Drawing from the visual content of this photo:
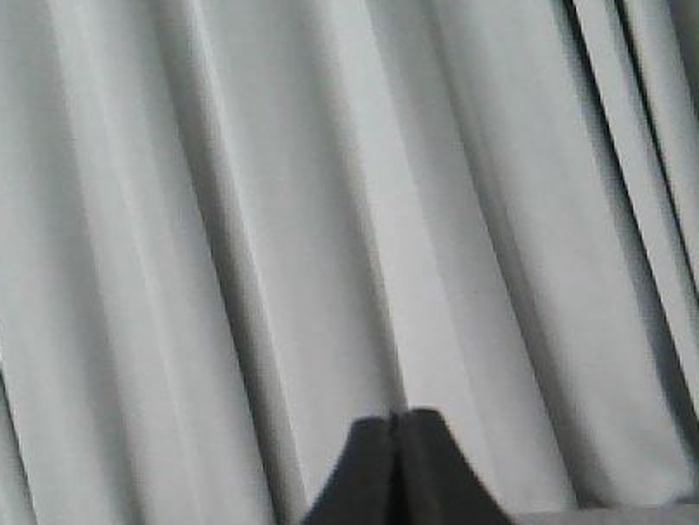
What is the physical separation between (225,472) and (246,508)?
0.132 ft

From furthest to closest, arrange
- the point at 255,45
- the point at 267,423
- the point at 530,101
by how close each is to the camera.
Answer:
1. the point at 267,423
2. the point at 255,45
3. the point at 530,101

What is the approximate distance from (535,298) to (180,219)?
33.9cm

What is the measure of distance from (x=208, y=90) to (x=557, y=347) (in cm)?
39.4

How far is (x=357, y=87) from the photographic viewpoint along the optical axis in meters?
0.724

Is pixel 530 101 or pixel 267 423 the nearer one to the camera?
pixel 530 101

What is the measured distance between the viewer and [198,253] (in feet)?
2.684

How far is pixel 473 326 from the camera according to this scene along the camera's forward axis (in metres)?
0.709

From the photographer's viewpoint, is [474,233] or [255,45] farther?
[255,45]

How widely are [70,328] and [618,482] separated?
21.74 inches

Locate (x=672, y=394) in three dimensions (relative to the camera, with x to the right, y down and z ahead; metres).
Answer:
(0.269, 0.110, 0.697)

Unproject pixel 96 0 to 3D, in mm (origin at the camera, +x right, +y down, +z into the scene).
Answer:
(-232, -240, 795)

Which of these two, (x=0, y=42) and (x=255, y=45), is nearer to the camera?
(x=255, y=45)

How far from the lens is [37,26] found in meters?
0.867

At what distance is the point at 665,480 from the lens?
714 millimetres

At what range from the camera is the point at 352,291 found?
2.559ft

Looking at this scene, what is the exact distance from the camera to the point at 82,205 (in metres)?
0.889

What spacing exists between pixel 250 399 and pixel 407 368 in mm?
175

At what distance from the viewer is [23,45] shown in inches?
34.00

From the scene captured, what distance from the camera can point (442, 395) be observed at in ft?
2.418

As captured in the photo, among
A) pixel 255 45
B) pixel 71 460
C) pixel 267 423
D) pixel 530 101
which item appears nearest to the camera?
pixel 530 101

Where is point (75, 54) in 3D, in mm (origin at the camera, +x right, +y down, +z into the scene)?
(-265, -202, 840)

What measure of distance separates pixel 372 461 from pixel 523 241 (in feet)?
2.160
